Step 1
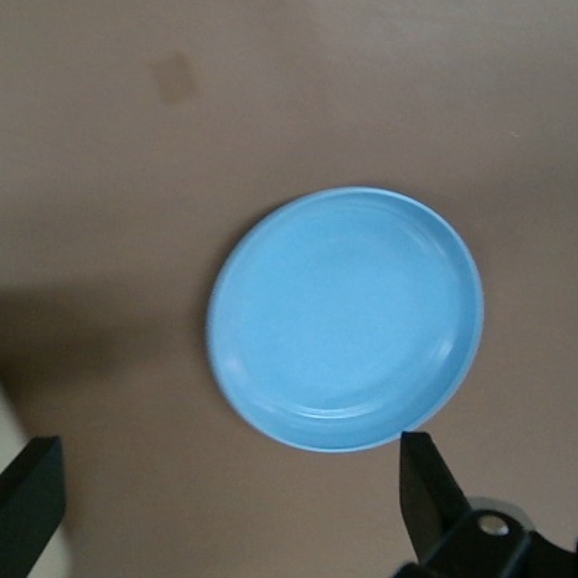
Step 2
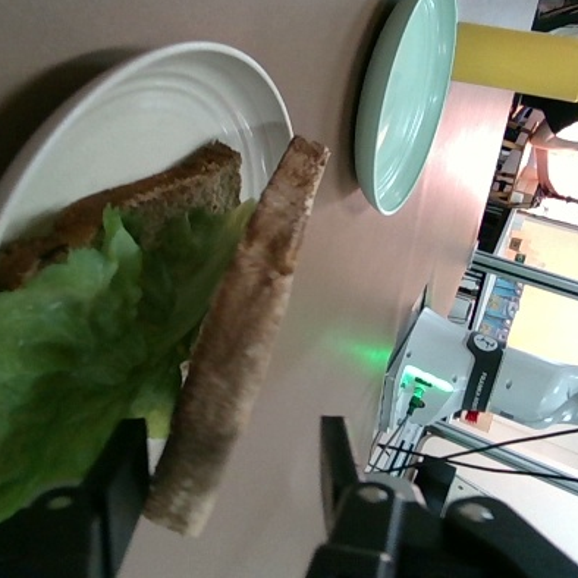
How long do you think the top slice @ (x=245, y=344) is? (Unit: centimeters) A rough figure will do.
~13cm.
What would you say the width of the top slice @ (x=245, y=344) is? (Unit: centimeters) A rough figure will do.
~2cm.
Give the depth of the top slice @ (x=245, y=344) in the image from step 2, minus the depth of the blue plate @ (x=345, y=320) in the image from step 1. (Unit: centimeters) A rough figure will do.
-26cm.
